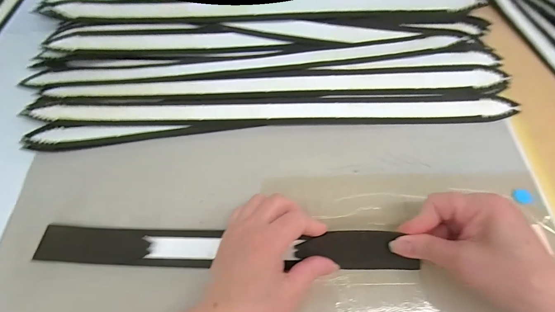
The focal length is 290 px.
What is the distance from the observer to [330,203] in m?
0.300

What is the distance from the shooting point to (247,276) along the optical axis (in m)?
0.212

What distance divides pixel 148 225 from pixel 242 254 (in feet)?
0.384

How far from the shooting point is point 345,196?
0.302m

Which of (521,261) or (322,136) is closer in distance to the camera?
(521,261)

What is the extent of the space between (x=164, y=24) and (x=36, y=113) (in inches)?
7.55

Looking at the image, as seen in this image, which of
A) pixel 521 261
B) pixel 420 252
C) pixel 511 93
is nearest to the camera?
pixel 521 261

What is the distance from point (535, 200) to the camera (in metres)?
0.294

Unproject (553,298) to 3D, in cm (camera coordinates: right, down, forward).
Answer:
(18.0, 9.3, 18.7)

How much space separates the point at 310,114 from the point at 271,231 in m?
0.165

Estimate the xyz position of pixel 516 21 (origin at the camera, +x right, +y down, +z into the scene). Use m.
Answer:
(0.338, -0.190, 0.406)

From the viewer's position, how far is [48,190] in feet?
1.055

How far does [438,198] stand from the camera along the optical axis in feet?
0.805

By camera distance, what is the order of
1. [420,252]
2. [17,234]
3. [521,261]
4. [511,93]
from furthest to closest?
1. [511,93]
2. [17,234]
3. [420,252]
4. [521,261]

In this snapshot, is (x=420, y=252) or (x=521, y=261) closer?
(x=521, y=261)

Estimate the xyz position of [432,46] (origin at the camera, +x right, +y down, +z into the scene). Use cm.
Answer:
(19.7, -14.0, 36.6)

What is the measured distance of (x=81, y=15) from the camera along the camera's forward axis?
39.8cm

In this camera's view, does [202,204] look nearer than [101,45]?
Yes

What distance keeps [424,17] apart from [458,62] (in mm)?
76

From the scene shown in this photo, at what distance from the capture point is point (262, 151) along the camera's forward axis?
324mm

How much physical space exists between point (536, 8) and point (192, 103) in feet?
1.635

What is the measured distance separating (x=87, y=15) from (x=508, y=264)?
21.23 inches

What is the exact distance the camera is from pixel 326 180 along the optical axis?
0.310 meters
